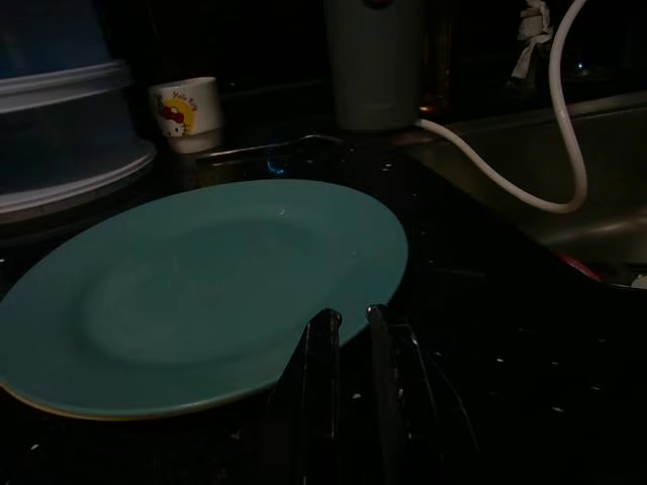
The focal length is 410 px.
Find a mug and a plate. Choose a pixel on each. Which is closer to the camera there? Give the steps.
Mug: pixel (185, 105), depth ≈ 48.5 cm
Plate: pixel (174, 308), depth ≈ 22.1 cm
Compare the depths: 22.1 < 48.5
Closer to the camera: plate
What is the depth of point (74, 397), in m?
0.152
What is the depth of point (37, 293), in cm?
22.4
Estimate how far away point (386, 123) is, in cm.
50.0
